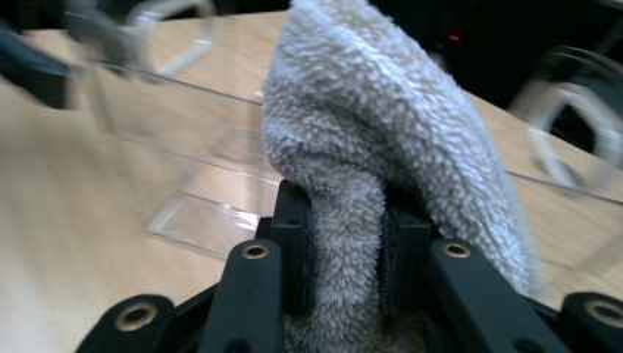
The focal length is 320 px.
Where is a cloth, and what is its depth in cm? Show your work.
Location: (368, 111)
Edge pixels: (296, 182), (500, 160)
Size in pixels = √((500 - 296)² + (182 - 160)²) = 205 px
Physical size ≈ 4.9 cm
Distance from the camera = focal length · physical size / size in pixels = 320 · 4.9 / 205 = 7.6 cm
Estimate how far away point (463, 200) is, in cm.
7.2
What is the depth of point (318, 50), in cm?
7.5
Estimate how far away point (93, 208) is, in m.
0.225
